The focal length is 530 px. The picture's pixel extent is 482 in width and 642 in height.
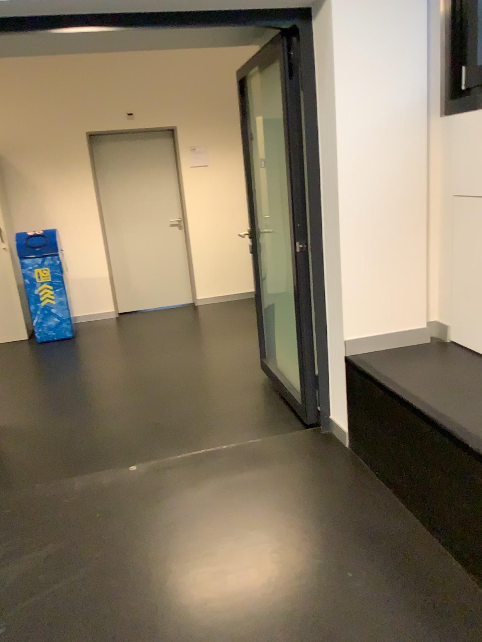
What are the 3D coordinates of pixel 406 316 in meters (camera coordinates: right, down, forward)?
(0.82, 0.01, 2.63)

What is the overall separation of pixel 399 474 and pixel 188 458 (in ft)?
3.51

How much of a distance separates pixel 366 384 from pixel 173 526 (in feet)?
3.37

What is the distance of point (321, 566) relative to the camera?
189 centimetres

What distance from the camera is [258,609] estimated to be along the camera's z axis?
1740mm

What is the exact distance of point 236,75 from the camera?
3.36 metres

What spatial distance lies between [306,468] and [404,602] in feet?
2.81

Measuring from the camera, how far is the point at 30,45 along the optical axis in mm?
2549

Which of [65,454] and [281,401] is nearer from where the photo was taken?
[65,454]

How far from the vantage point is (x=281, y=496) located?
91.3 inches

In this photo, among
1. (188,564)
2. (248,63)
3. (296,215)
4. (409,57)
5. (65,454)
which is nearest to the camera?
(188,564)

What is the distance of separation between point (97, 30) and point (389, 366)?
1.84 meters

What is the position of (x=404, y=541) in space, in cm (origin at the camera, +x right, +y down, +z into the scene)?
(61, 84, 196)

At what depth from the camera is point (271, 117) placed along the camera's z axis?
10.2ft

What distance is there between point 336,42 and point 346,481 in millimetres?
1888

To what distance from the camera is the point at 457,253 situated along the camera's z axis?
2.52 meters

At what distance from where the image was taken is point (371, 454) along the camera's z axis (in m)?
2.41

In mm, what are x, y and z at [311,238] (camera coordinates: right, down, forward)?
(354, -376, 2639)

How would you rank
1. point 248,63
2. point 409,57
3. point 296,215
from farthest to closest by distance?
point 248,63 → point 296,215 → point 409,57

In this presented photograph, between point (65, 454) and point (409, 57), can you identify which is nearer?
point (409, 57)

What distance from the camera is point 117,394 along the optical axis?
12.4ft

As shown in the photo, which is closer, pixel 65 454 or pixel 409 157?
pixel 409 157

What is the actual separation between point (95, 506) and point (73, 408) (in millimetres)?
1316
